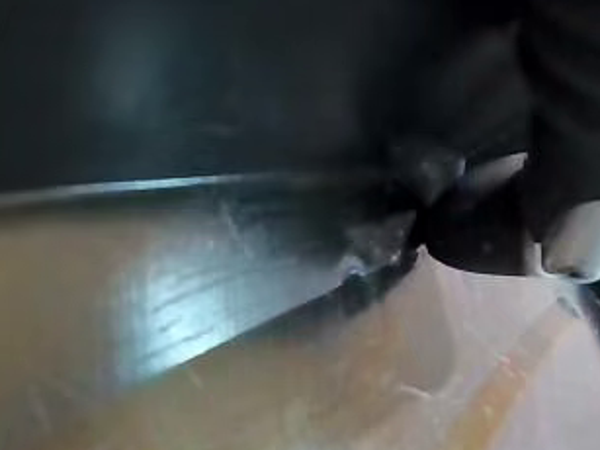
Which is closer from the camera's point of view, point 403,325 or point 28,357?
point 28,357

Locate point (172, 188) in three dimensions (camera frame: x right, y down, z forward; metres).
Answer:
(-0.020, -0.006, 0.092)

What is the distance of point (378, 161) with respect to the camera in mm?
114

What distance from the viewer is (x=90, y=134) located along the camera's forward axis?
0.240 feet

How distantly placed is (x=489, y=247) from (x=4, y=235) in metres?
0.077

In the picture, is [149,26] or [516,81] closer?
[149,26]

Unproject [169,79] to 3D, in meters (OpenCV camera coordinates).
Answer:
(-0.016, -0.018, 0.072)

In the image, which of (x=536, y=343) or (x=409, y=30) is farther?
(x=536, y=343)

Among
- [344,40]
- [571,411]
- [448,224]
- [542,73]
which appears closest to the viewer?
[542,73]

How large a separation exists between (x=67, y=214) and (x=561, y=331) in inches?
5.32

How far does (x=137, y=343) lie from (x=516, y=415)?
0.295 feet

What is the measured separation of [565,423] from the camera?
14.4 cm

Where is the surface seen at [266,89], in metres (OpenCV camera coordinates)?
(-0.005, -0.019, 0.083)

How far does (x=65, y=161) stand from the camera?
7.5cm

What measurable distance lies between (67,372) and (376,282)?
6.6 centimetres

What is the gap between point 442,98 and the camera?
3.99 inches

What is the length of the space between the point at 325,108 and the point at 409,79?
14 mm

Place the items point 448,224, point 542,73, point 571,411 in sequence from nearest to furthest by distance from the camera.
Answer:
point 542,73, point 448,224, point 571,411

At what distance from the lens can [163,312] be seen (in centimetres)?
8.1

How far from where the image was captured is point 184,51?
0.069 metres

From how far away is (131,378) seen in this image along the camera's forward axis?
0.073 m

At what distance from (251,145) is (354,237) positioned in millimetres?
34

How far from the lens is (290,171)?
10.6cm
